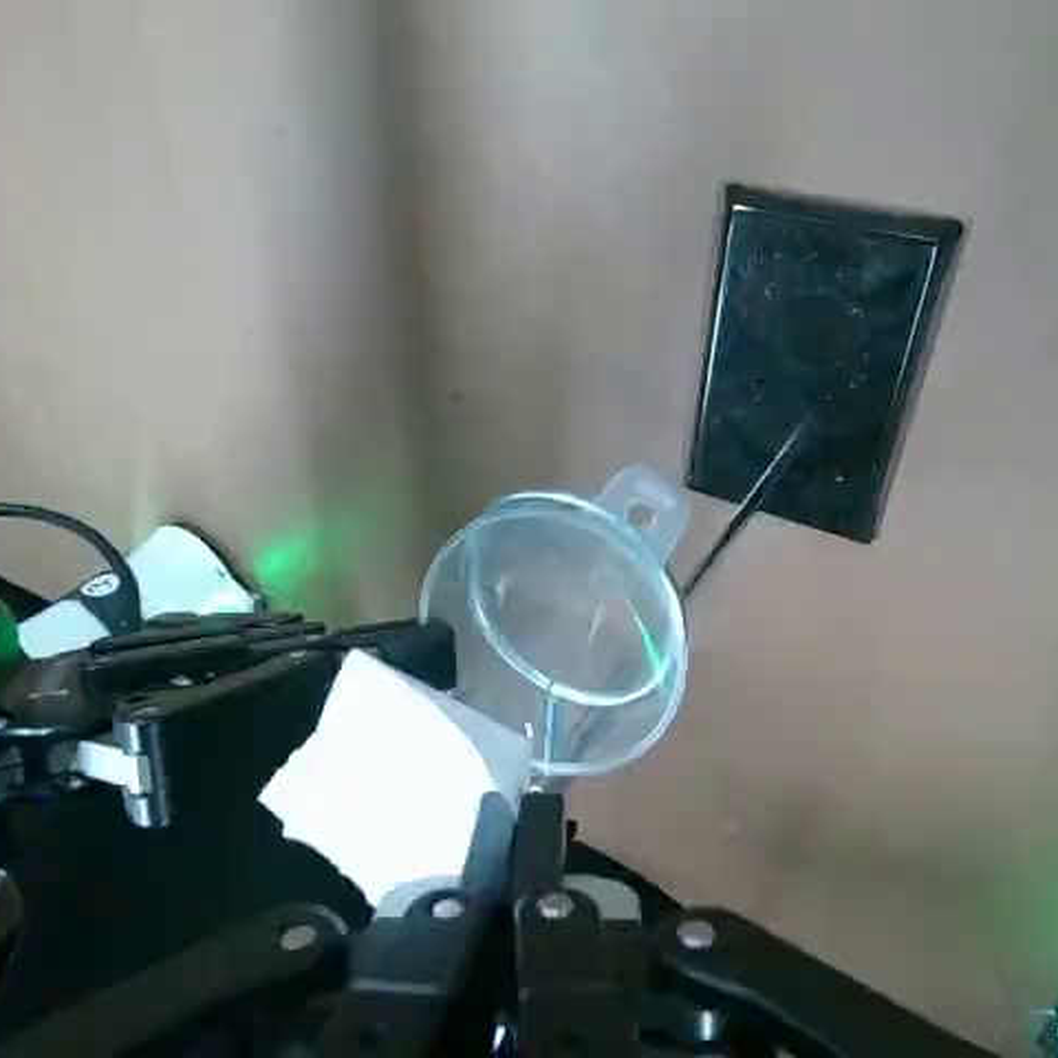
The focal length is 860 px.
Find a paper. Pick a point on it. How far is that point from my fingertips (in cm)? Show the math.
Where the fingertips would meet: at (527, 831), depth ≈ 15.6 cm
Paper: at (397, 765), depth ≈ 17.1 cm
Ahead = object depth - fingertip depth = 17.1 - 15.6 = 1.5 cm
Right of the fingertips ≈ -2.7 cm
Down from the fingertips ≈ -0.8 cm
Straight-line distance = sqrt(ahead^2 + right^2 + down^2) = sqrt(1.5^2 + (-2.7)^2 + (-0.8)^2) = 3.2 cm
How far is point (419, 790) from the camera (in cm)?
16.6
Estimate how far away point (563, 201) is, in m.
0.564
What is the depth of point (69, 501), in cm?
108.3
